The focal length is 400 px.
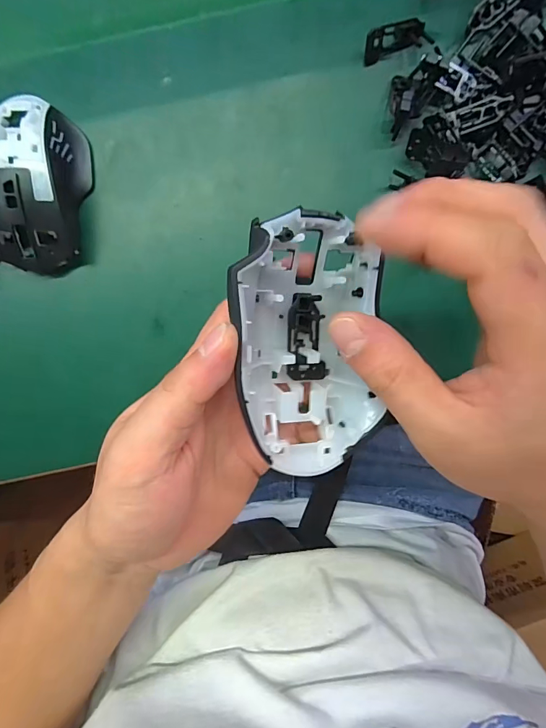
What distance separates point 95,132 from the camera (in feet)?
0.955

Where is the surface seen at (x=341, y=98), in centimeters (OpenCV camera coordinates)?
(4.9, -18.9, 28.6)

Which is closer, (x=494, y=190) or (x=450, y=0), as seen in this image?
(x=494, y=190)

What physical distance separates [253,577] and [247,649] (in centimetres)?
4.3

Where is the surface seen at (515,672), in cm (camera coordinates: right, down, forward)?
(16.9, 21.5, 28.2)

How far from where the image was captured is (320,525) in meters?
0.341

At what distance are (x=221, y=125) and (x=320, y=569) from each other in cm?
33.3

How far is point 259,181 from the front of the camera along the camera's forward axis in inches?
11.79

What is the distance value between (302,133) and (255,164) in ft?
0.131

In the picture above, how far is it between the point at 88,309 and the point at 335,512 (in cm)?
26.6

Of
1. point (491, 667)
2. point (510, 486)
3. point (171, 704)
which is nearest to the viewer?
point (510, 486)

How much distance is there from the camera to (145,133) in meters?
0.294

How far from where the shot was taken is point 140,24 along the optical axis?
0.940 ft

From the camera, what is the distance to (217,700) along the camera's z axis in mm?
237

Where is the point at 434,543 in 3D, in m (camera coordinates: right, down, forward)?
(0.141, 0.157, 0.354)

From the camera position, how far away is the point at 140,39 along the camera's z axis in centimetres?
28.4

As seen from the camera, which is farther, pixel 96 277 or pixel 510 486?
pixel 96 277

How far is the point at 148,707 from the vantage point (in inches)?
8.99

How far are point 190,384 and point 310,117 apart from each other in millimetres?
233

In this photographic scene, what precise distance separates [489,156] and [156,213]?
244 mm

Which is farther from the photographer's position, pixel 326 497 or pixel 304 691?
pixel 326 497

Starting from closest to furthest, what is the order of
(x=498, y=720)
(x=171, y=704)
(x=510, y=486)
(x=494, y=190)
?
(x=494, y=190) < (x=510, y=486) < (x=498, y=720) < (x=171, y=704)

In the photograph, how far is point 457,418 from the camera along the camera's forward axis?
164 millimetres
